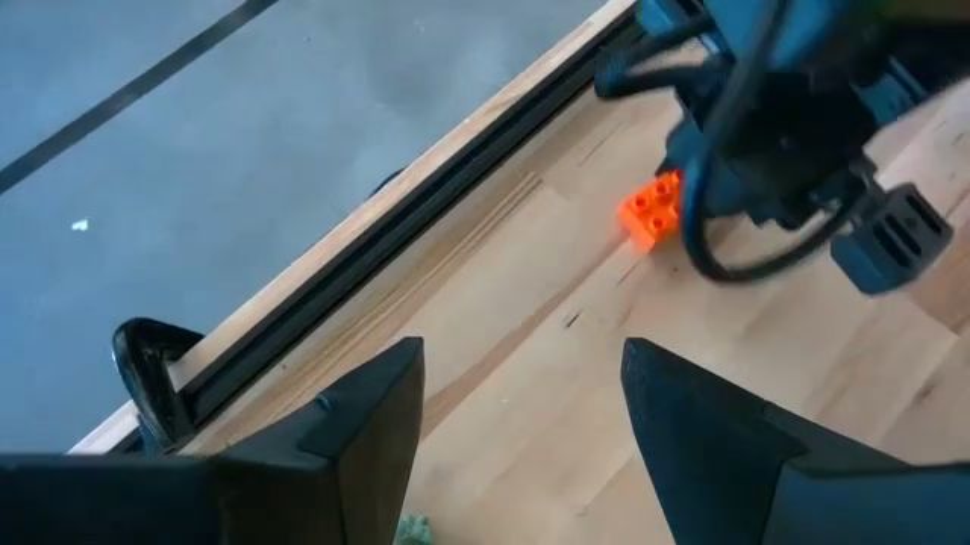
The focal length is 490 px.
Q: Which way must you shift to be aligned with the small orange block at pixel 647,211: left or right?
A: right
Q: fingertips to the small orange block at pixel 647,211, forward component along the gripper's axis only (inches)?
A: 8.2 inches
